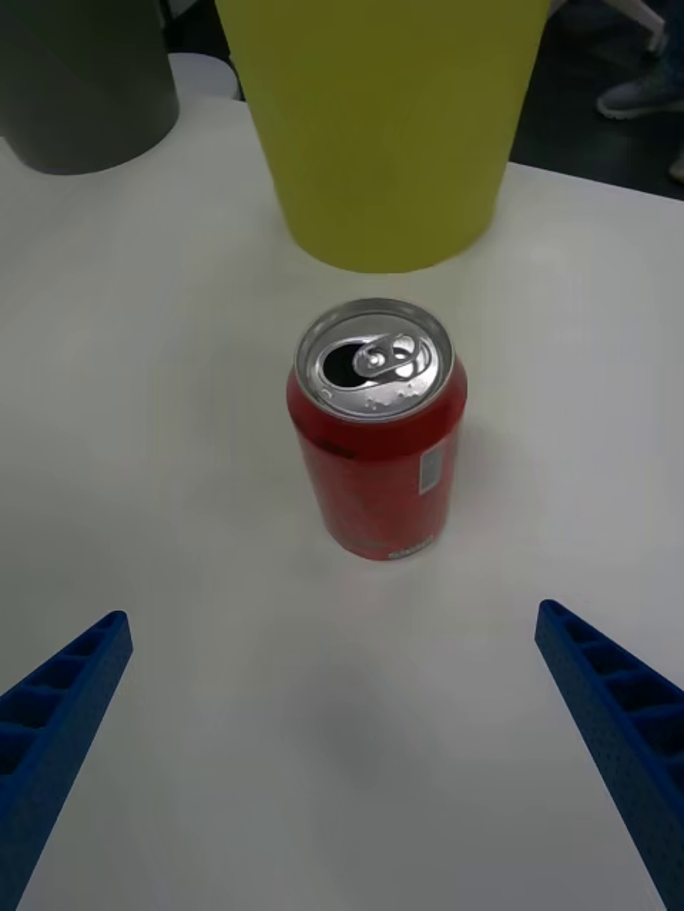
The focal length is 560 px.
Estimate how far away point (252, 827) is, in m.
0.224
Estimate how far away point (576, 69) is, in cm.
167.1
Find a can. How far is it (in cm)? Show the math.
Position in the image: (376, 444)
Opposite edges: (297, 429), (458, 429)
Size in pixels = 458 - 297 = 161 px
Actual size ~ 5.5 cm
Depth = focal length * actual size / size in pixels = 560 * 5.5 / 161 = 19.1 cm
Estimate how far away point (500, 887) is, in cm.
20.9
